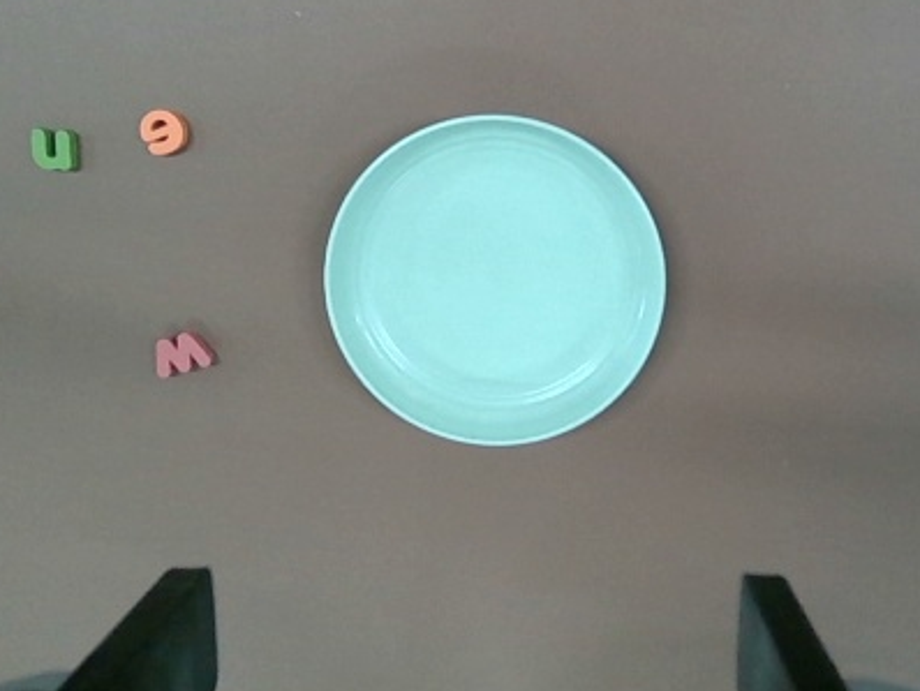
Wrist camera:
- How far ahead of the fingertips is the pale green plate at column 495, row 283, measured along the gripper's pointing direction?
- 38.1 centimetres
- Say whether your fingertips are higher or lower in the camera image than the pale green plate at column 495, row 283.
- Lower
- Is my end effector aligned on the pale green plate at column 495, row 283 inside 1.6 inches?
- Yes
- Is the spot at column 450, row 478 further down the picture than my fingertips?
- No
